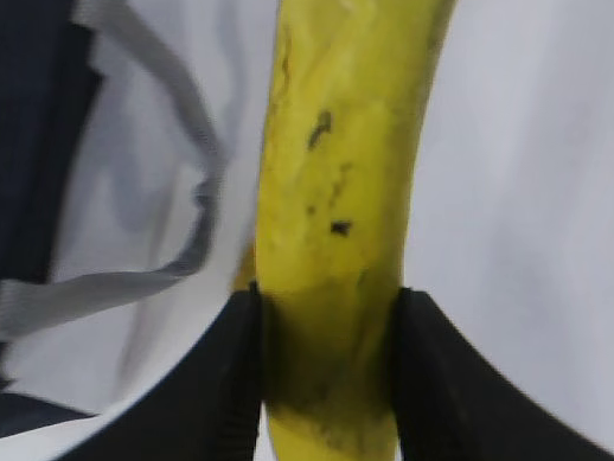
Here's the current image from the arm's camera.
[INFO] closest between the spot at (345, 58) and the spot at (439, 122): The spot at (345, 58)
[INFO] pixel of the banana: (337, 181)
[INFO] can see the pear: No
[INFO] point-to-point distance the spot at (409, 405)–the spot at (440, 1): 6.8 cm
